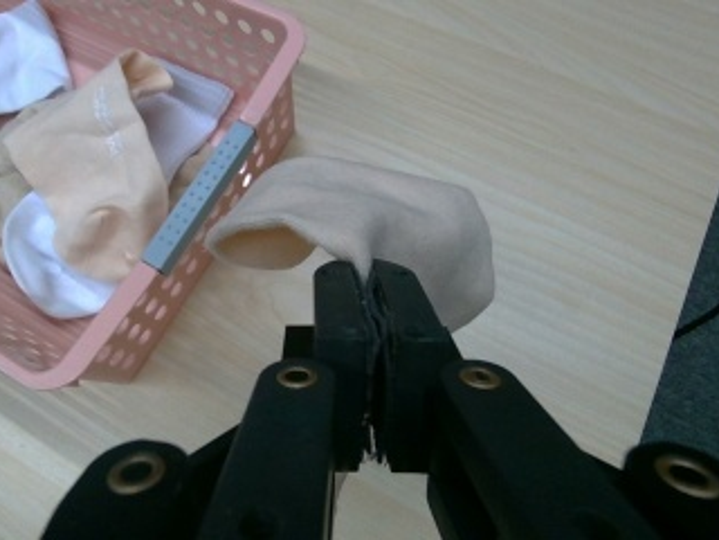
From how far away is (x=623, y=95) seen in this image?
0.34m

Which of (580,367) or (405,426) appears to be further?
(580,367)

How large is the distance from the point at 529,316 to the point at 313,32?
0.795 feet

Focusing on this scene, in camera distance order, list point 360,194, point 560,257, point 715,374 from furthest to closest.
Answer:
point 715,374 → point 560,257 → point 360,194

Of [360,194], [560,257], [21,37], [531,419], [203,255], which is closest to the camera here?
[531,419]

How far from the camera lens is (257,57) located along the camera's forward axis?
277mm

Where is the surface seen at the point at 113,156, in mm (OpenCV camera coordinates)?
(-133, -61, 252)

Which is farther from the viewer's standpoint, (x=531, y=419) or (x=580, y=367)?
(x=580, y=367)

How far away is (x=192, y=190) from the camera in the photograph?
0.695 feet

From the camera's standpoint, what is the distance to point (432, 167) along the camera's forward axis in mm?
314

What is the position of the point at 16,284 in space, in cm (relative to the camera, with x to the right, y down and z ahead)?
(-20.6, 0.9, 27.6)

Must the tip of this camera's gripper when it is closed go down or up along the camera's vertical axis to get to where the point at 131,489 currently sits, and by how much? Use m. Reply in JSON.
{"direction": "down", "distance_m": 0.018}

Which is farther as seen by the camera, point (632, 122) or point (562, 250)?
point (632, 122)

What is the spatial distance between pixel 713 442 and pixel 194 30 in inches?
40.48

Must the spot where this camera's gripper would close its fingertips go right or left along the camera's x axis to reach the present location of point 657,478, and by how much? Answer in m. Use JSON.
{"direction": "right", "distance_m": 0.034}

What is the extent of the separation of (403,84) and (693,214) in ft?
0.64

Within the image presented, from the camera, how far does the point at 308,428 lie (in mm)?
61

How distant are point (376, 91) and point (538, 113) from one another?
10.7 cm

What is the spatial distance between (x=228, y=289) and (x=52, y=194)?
11.4 centimetres

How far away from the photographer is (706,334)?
0.95 metres

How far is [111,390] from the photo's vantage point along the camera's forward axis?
26.2 centimetres

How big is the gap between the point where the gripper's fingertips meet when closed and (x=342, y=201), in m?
0.03

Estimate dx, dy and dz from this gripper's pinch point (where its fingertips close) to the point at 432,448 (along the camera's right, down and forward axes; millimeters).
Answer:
(12, 21, -35)

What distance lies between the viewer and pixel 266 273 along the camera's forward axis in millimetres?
287

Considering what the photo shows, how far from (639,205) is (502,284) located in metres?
0.10

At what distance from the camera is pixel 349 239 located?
0.12m

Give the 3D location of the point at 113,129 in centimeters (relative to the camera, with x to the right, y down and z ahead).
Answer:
(-13.2, -7.5, 25.0)
